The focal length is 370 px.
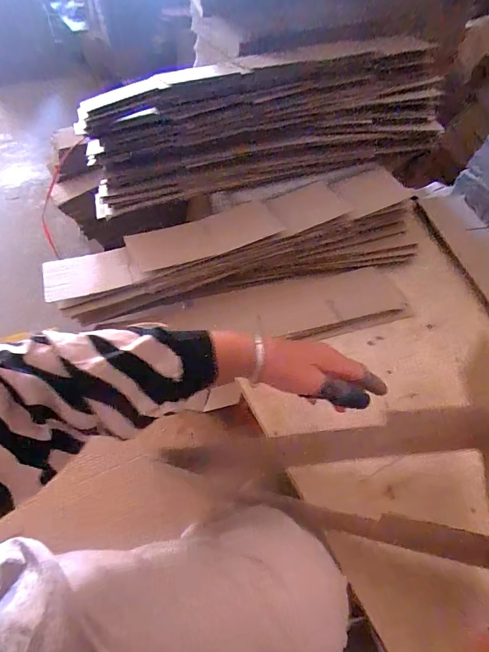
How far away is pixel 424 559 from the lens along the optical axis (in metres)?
0.405

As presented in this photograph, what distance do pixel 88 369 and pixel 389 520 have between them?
0.312 m

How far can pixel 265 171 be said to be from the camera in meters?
0.675

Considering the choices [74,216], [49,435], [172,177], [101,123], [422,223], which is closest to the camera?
[49,435]

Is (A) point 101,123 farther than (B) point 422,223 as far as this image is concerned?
No

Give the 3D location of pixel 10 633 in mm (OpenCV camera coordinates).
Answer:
(-188, 248, 301)

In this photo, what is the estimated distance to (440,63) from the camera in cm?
92.4

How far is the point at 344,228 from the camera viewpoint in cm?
65.4

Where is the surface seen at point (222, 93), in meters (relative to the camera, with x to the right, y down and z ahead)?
(-0.035, -0.370, 0.595)

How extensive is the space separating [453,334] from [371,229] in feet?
0.762

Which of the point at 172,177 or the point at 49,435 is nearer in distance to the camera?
the point at 49,435

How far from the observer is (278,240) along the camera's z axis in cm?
61.4

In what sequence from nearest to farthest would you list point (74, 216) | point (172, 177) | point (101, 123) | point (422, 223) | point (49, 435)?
point (49, 435) < point (101, 123) < point (172, 177) < point (422, 223) < point (74, 216)

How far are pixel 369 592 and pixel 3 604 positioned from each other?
1.174ft

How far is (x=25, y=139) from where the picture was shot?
6.673ft

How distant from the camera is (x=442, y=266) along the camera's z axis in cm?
71.0

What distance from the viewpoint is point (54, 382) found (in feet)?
1.064

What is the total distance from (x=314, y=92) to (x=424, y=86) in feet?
0.817

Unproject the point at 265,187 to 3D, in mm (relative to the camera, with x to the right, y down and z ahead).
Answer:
(37, -252, 682)

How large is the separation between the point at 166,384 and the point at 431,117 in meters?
0.742

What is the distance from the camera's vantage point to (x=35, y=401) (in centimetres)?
31.1

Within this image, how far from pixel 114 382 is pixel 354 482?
321 millimetres

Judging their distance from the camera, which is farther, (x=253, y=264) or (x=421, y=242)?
(x=421, y=242)
